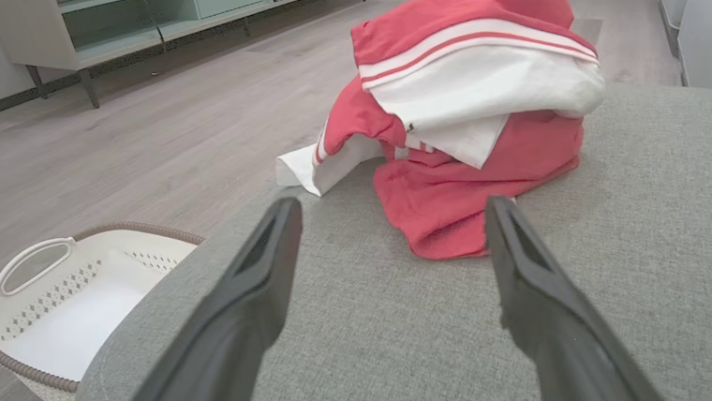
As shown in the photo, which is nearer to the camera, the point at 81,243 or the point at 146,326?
the point at 146,326

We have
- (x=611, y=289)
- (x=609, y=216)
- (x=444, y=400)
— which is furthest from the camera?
(x=609, y=216)

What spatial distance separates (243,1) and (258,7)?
9.4 cm

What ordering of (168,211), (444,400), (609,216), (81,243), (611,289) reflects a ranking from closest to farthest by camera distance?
(444,400)
(611,289)
(609,216)
(81,243)
(168,211)

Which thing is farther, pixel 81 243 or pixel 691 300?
pixel 81 243

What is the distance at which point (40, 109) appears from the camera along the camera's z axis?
166.5cm

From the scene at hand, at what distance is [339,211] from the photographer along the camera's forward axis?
11.97 inches

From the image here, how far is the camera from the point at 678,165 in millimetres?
282

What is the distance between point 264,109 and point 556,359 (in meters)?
1.463

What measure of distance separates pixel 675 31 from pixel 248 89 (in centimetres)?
151.8

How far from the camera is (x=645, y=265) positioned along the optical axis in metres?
0.220

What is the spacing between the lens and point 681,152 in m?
0.293

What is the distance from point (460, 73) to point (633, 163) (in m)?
0.138

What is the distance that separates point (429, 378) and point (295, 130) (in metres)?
1.154

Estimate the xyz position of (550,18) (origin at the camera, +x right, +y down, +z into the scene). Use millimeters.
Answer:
(124, -116, 277)

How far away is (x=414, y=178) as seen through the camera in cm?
29.1

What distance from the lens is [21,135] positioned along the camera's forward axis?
1.472 m

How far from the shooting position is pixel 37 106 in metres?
1.703

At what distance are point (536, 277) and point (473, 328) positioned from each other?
142mm

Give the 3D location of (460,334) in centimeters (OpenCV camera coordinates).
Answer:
(4.8, 6.2, 21.1)

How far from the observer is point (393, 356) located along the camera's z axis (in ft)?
0.689

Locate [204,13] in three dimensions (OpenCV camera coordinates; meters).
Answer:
(-0.619, -0.770, 1.889)

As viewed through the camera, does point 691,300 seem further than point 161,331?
No
